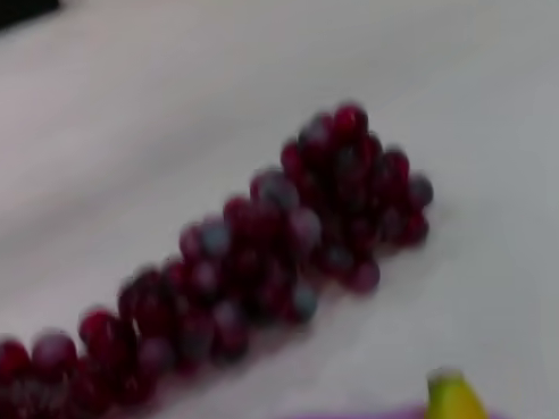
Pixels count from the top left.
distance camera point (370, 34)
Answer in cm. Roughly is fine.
49
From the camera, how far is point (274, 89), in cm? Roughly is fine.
45
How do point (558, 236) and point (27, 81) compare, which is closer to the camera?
point (558, 236)
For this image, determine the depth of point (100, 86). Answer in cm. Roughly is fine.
46
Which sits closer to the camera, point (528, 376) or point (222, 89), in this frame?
point (528, 376)
